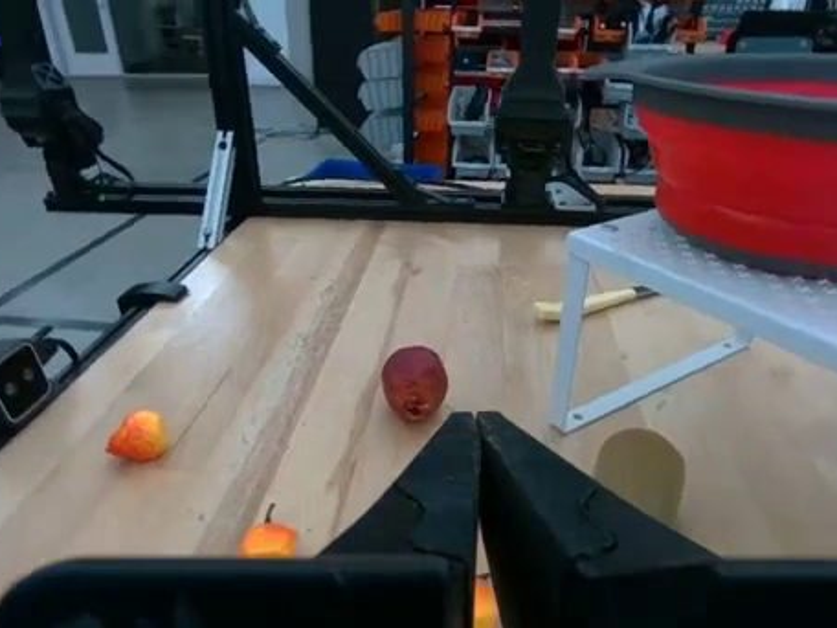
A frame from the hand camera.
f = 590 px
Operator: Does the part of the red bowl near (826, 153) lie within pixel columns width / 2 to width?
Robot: Yes
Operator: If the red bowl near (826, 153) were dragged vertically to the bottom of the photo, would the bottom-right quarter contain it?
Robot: Yes
